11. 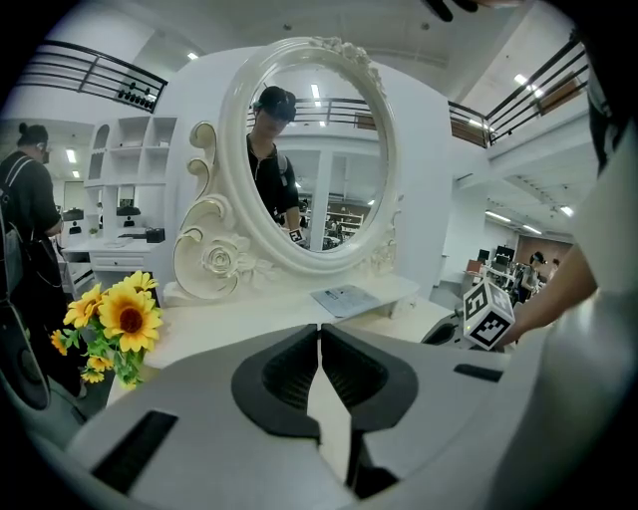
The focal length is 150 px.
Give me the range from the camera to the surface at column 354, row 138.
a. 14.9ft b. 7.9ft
b.
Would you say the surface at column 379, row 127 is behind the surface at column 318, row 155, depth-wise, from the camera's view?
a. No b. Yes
a.
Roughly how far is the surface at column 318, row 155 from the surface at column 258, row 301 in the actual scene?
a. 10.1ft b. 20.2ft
a.
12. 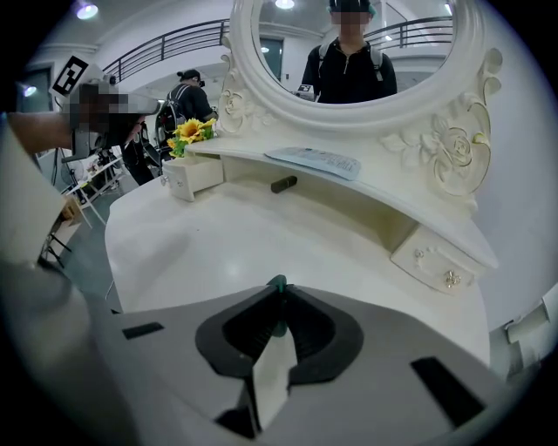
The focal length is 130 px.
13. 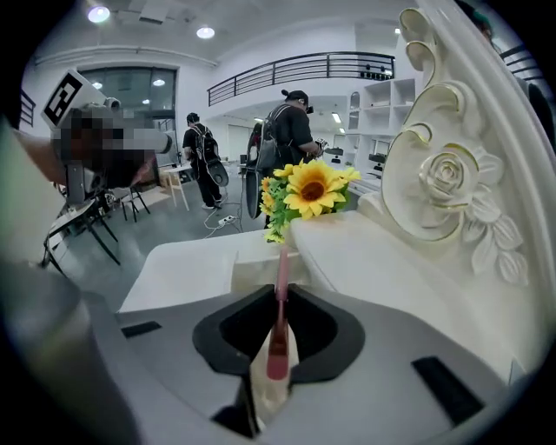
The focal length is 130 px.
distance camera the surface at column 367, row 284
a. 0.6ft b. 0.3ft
b.
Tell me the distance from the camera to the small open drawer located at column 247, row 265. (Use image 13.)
0.5ft
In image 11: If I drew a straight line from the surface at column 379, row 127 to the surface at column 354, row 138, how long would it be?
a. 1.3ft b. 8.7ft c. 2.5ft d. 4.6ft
b.
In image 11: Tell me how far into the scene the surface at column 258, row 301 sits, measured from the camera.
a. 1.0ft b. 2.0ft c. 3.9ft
a.
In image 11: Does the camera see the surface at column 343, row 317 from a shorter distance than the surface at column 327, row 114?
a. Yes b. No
a.
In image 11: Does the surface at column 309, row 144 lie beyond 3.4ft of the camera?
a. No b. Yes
b.
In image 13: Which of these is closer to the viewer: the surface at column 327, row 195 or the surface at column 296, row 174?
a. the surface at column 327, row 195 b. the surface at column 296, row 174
a.
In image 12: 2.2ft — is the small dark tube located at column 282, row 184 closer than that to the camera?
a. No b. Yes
b.
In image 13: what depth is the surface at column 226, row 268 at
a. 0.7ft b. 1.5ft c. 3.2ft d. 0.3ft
a.
